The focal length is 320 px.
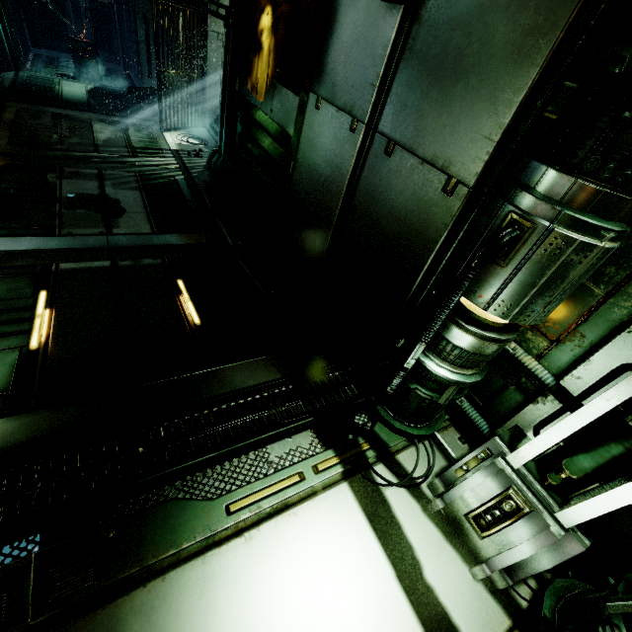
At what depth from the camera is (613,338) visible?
2.25m

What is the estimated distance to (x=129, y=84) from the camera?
13367 millimetres

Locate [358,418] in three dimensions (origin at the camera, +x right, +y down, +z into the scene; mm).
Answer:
(450, 1071, 3312)

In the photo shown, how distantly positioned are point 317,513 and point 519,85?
3.73m

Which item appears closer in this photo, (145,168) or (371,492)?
(371,492)

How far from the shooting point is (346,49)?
406 centimetres

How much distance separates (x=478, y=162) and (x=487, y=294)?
1493 millimetres

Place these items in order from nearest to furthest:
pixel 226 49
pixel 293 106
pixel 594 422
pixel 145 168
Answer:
pixel 594 422
pixel 293 106
pixel 226 49
pixel 145 168

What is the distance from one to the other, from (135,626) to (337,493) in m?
1.50

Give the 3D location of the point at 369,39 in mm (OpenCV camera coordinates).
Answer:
(630, -3244, 3701)

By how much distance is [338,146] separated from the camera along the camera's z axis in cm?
449

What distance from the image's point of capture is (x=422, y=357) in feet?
8.75

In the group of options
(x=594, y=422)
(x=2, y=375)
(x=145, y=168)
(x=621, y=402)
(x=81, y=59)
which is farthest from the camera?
(x=81, y=59)

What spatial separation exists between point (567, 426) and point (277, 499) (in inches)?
83.3

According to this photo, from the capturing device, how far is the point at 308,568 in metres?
2.23

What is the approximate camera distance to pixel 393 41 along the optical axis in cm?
343

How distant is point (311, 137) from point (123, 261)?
11.5 feet

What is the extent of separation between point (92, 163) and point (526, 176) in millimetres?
8520

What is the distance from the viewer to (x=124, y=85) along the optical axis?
1257 cm

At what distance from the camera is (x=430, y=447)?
10.5 feet

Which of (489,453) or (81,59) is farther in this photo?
(81,59)

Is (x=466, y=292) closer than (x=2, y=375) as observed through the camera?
Yes

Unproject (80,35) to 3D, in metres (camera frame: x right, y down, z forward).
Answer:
(-8.38, -10.00, 11.25)
